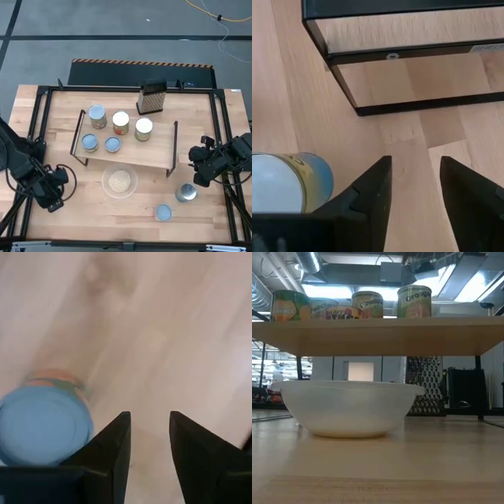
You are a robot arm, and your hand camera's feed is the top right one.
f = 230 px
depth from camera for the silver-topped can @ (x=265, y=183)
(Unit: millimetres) 160 millimetres
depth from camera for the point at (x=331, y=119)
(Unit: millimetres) 264 millimetres
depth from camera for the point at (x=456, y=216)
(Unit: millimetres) 87 millimetres
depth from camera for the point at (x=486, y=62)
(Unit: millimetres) 270 millimetres
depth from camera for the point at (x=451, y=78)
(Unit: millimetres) 268 millimetres
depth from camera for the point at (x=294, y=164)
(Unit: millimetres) 175 millimetres
